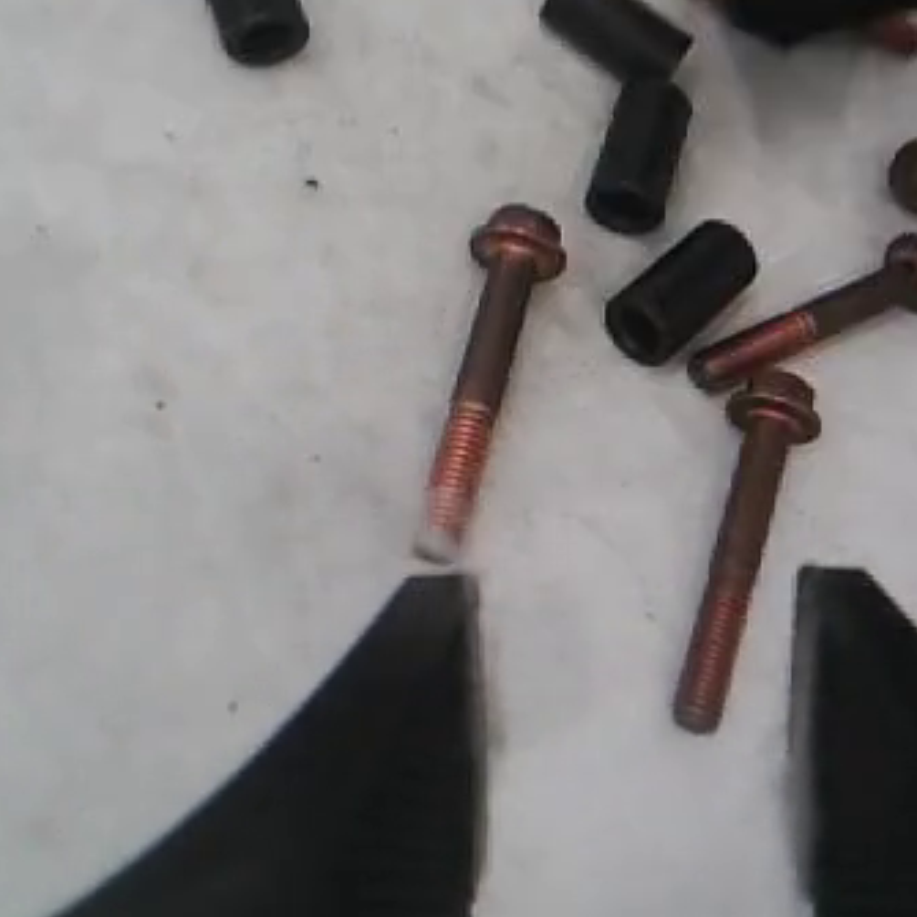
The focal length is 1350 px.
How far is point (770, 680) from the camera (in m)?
0.250
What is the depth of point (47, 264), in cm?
23.7
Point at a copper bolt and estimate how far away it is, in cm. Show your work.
Pixel: (776, 409)
Edge pixels: (673, 710), (788, 376)
Apparent size = sqrt((788 - 673)**2 + (710 - 376)**2) = 353 px
Physical size ~ 6.8 cm
Depth = focal length * physical size / apparent size = 1350 * 6.8 / 353 = 26.0 cm
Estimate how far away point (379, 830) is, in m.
0.079
